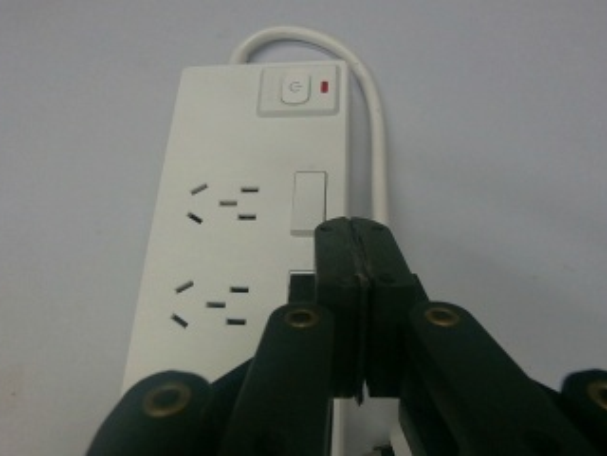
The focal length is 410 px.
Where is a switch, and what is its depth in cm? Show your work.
Pixel: (308, 211)
Edges: (308, 171), (308, 234)
Span in the image = 234 - 171 = 63 px
Physical span ≈ 2.8 cm
Distance = focal length * physical span / span in the image = 410 * 2.8 / 63 = 18.2 cm
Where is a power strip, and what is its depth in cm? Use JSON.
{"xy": [255, 171], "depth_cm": 18.2}
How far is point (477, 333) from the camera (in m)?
0.067
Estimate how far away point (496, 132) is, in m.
0.202
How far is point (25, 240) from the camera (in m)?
0.212
